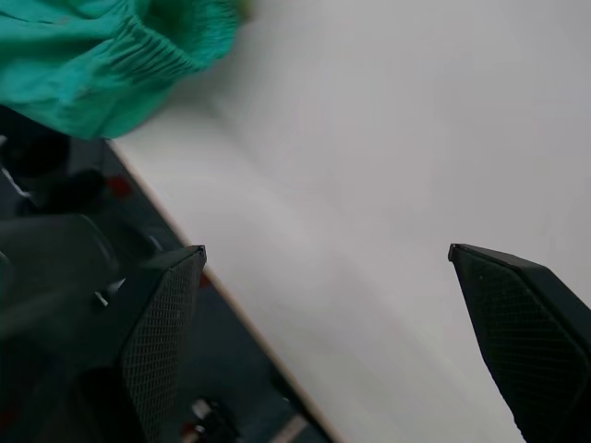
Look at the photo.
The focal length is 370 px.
Query: How far is the point at [219, 31] from where the picture was taken (centimetres)? Roughly is fine.
Result: roughly 17 centimeters
Query: If I'm looking through this camera, how far away is the point at [143, 72] (centimetres)? Roughly is fine.
Result: roughly 16 centimeters
Query: Which object has the greater depth, the point at [45, 258] or the point at [339, 196]?
Result: the point at [45, 258]
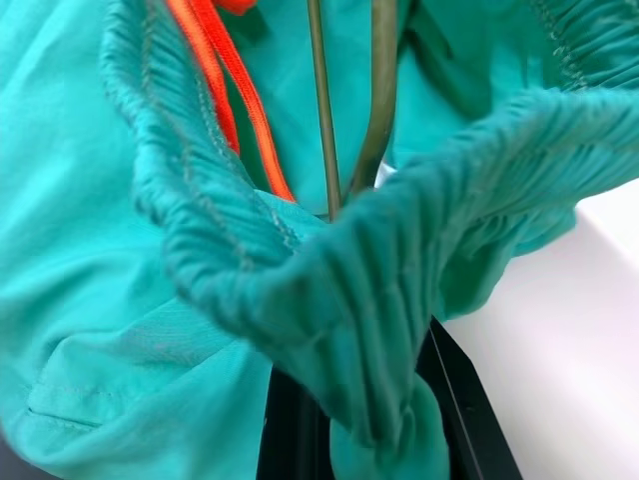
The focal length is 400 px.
Query: How far is the point at [205, 440] from where the picture was taken (centimetres)? Roughly is fine.
Result: roughly 9 centimeters
Query: If I'm looking through this camera, how far away is the point at [77, 302] (centimetres)? Roughly is fine.
Result: roughly 10 centimeters
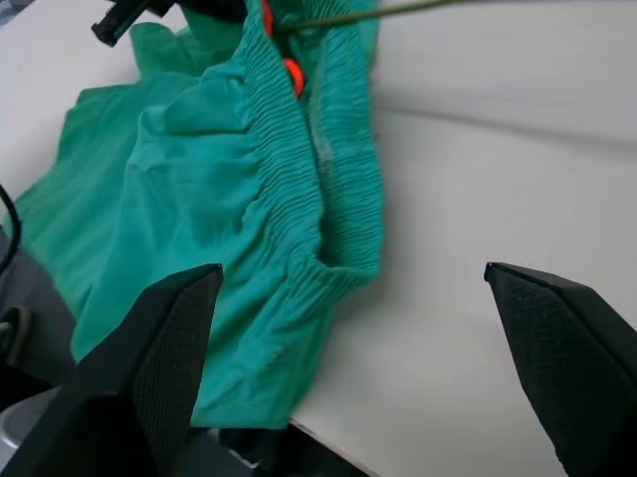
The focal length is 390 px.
Query: How far is the point at [303, 363] from where the picture was taken (centimetres)? Roughly is fine.
Result: roughly 15 centimeters
Query: If I'm looking through this camera, how far away is the point at [83, 335] (centimetres)? Roughly is fine.
Result: roughly 18 centimeters
